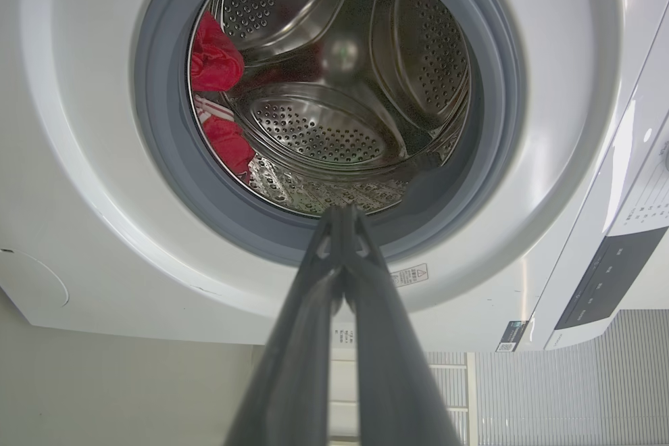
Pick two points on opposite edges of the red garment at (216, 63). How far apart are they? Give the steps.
Actual span ≈ 9.5 cm
Opposite edges: (216, 21), (216, 90)
Span in the image = 90 - 21 = 69 px
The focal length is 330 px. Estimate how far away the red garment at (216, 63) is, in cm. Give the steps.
Depth = focal length × actual span / span in the image = 330 × 9.5 / 69 = 45.4 cm
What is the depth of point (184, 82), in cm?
34.6
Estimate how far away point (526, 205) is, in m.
0.336
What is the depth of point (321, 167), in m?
0.774
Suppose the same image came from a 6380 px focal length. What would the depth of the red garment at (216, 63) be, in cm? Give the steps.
Depth = focal length × actual span / span in the image = 6380 × 9.5 / 69 = 878.4 cm
